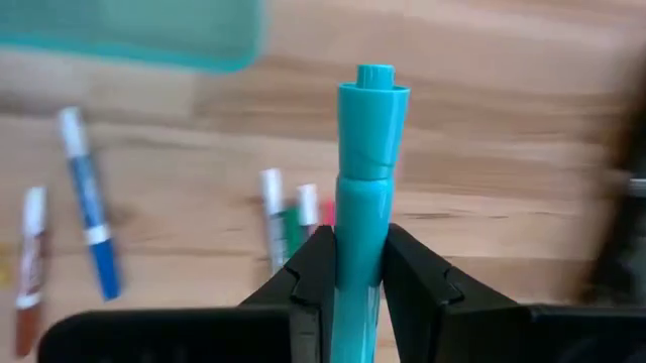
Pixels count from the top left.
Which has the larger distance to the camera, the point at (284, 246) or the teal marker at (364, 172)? the point at (284, 246)
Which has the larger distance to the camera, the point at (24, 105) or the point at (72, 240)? the point at (72, 240)
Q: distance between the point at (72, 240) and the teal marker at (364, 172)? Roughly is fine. 243 mm
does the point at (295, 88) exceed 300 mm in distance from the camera nope
